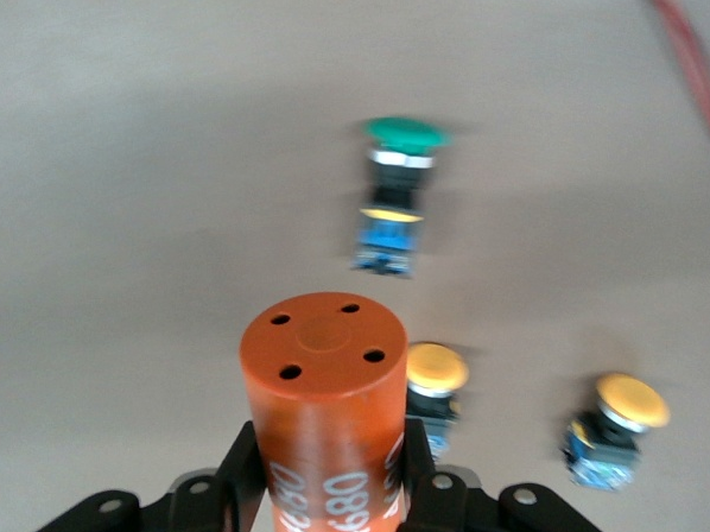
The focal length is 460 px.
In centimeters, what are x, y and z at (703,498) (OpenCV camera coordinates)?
(26.9, 17.9, 34.6)

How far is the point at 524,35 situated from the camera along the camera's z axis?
8.60 inches

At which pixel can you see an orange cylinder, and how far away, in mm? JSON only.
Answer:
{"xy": [323, 425], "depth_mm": 109}

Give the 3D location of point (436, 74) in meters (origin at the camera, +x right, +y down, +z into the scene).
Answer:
(0.041, -0.096, 0.230)

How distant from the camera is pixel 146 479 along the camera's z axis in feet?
1.269

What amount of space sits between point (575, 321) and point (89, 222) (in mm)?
308

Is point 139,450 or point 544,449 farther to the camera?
point 139,450

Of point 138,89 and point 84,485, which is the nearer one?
point 138,89

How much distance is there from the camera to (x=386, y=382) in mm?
111

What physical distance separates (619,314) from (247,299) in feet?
0.771

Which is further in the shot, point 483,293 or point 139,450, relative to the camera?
point 139,450

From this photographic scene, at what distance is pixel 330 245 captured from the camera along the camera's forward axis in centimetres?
27.8

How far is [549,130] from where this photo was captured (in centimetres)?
23.7

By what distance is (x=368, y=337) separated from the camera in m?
0.121

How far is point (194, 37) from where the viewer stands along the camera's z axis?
0.761ft

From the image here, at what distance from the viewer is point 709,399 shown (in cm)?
30.5

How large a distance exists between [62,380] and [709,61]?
448 mm

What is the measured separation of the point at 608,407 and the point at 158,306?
0.298 metres
